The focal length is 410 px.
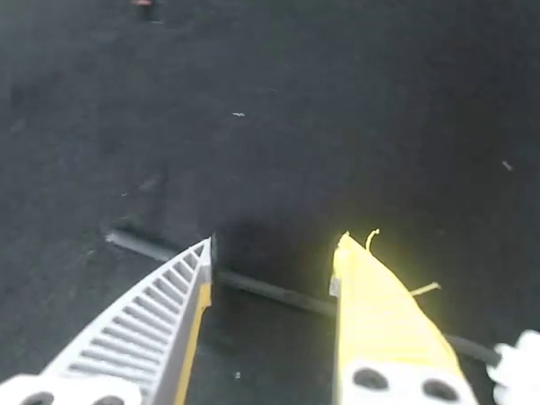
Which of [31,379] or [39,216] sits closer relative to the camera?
[31,379]

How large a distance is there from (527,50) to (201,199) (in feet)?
0.400

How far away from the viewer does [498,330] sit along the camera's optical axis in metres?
0.142

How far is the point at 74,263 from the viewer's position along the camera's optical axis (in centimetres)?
13.0

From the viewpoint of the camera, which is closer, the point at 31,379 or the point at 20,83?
the point at 31,379

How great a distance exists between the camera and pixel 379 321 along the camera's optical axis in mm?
91

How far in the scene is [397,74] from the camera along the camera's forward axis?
0.137 m

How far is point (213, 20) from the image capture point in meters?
0.131

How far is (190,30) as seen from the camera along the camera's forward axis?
0.428 feet

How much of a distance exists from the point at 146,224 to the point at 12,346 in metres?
0.058

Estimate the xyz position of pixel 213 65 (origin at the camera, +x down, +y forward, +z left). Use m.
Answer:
(-0.045, 0.131, 0.018)

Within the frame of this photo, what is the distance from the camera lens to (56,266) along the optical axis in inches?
5.10

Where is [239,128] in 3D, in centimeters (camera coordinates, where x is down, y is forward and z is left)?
(-2.4, 13.3, 1.0)

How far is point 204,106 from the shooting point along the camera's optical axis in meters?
0.132

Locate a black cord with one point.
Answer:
[269,287]

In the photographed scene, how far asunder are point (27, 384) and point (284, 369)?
8.5 cm

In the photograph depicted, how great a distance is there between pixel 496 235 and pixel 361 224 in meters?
0.046

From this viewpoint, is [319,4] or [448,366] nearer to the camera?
[448,366]
